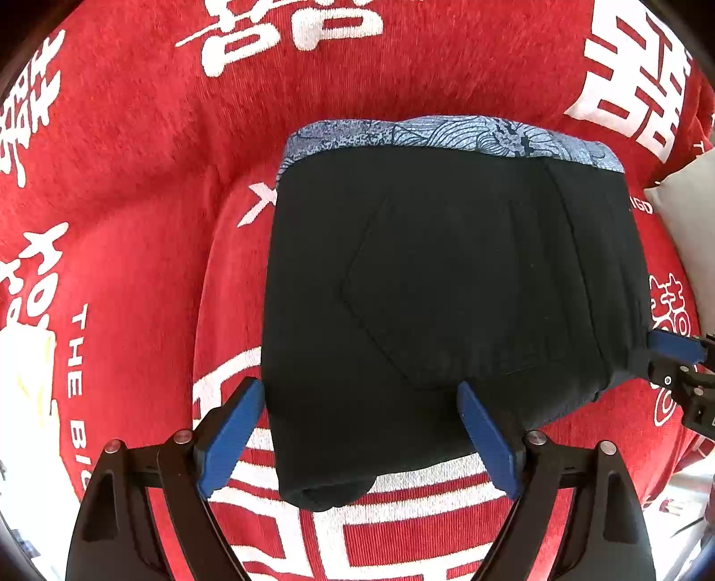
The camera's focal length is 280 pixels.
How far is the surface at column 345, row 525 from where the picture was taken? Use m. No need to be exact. 0.15 m
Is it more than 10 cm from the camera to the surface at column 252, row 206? Yes
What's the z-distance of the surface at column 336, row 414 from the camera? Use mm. 117 mm
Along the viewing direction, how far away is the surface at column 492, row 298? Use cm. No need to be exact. 13 cm
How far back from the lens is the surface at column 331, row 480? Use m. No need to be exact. 0.11 m
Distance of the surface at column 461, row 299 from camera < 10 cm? No
